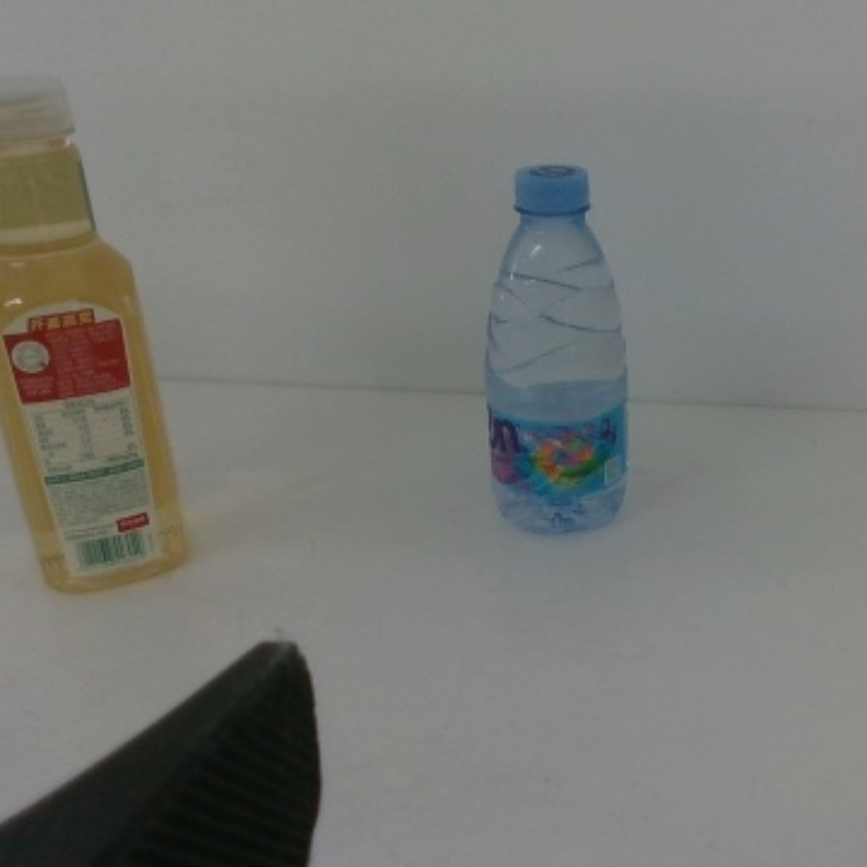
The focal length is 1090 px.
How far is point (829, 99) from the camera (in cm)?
56.0
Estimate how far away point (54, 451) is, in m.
0.433
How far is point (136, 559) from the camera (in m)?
0.469
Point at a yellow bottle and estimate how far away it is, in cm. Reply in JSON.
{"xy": [68, 362], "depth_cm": 42.1}
